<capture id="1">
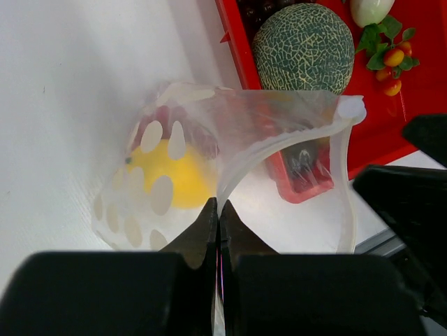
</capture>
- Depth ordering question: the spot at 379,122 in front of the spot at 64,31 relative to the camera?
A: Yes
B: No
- B
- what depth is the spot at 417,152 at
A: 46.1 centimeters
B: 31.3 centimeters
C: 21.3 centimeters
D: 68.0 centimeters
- A
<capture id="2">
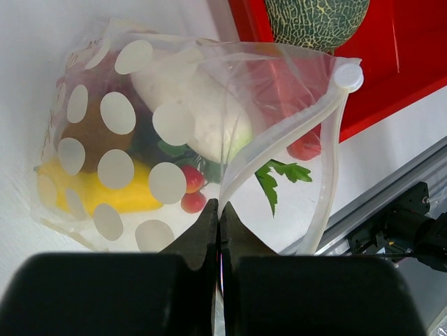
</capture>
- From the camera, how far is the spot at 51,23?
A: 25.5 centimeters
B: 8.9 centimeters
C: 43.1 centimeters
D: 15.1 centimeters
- A
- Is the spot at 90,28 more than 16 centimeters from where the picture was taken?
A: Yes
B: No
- A
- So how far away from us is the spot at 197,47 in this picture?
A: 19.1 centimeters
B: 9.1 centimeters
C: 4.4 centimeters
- A
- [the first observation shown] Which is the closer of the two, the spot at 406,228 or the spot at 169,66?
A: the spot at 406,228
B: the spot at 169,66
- A
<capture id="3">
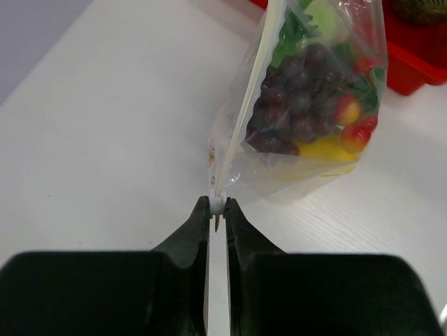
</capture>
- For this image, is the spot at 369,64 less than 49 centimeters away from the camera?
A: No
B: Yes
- B
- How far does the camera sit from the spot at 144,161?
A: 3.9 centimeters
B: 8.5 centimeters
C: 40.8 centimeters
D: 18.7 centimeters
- C
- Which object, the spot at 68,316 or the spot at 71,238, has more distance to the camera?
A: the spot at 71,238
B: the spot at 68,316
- A
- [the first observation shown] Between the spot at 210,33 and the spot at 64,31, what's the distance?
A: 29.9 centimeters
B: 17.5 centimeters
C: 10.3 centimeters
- B
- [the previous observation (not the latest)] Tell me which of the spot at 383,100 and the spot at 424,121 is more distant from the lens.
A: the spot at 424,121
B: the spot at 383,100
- A
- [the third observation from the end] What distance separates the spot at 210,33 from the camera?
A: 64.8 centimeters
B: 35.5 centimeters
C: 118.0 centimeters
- B
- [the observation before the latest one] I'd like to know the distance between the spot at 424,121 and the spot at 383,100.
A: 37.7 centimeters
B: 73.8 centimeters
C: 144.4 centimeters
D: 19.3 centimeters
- D
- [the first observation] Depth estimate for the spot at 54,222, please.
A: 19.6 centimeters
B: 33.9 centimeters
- B
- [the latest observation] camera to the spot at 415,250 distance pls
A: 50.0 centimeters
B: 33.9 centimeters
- B
